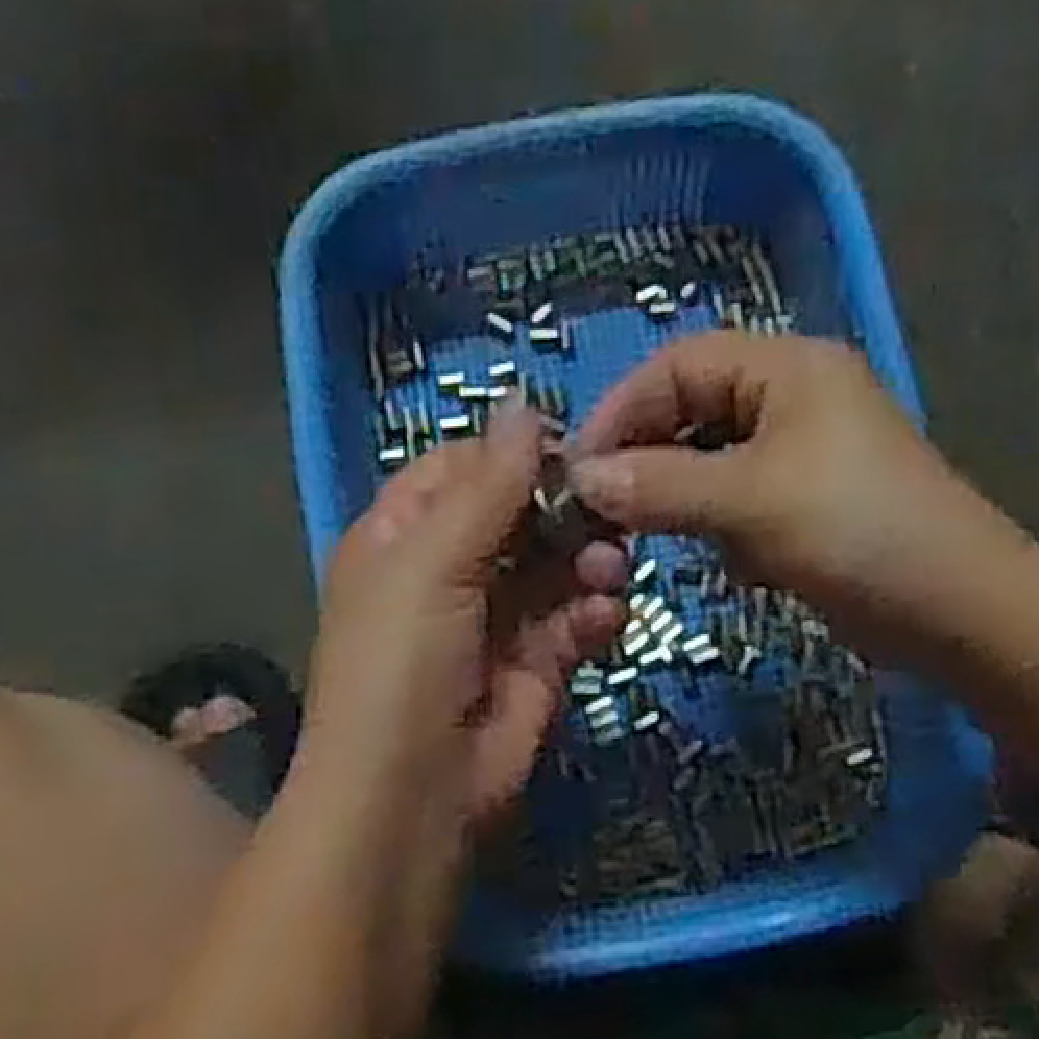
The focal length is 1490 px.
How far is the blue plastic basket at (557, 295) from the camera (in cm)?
54.3
